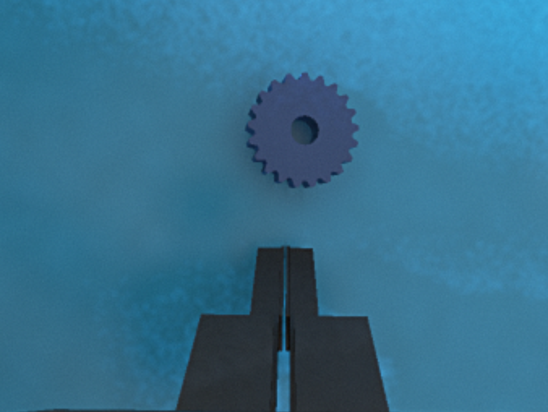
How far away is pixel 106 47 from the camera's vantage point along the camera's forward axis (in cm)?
12.3

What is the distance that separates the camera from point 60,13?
0.399 feet

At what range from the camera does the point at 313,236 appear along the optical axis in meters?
0.134

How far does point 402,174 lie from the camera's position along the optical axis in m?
0.138

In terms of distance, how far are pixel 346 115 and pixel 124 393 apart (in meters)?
0.106

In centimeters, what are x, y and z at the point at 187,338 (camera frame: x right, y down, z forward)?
(-2.6, 4.1, 12.8)

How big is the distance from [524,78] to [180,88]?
117mm

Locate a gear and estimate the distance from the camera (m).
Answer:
(321, 124), 0.125 m

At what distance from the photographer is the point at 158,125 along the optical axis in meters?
0.126

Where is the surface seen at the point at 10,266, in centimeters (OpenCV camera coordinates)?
(-7.4, 1.7, 12.0)

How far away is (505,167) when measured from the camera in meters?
0.144

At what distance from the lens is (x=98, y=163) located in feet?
0.405

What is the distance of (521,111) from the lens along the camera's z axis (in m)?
0.144
